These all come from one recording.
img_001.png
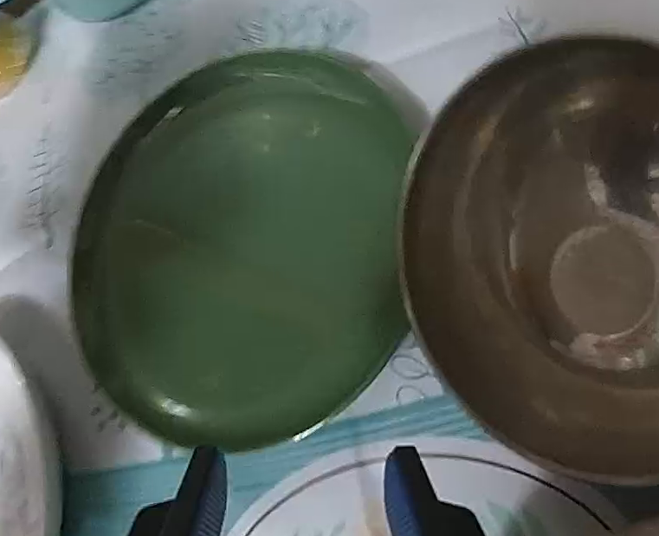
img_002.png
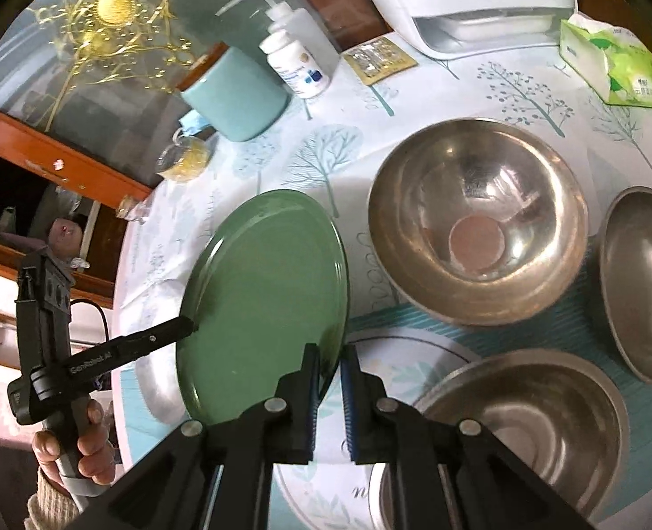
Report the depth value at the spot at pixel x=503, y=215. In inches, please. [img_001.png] 5.5 inches
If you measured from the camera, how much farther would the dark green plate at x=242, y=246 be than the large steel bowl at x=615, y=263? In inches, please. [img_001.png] 3.2 inches
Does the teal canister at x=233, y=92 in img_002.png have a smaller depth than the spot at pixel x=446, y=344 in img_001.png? no
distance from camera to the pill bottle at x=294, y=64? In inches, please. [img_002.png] 10.3 inches
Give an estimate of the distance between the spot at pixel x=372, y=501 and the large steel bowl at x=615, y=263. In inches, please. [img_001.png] 4.7 inches
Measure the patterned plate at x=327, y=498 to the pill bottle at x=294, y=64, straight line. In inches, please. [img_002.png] 17.4 inches
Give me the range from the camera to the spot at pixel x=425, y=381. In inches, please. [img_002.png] 6.2 inches
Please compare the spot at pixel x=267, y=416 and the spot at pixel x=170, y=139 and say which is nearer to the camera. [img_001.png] the spot at pixel x=267, y=416
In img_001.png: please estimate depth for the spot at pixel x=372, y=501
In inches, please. 7.1 inches
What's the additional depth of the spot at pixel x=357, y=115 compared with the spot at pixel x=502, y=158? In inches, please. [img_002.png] 5.5 inches
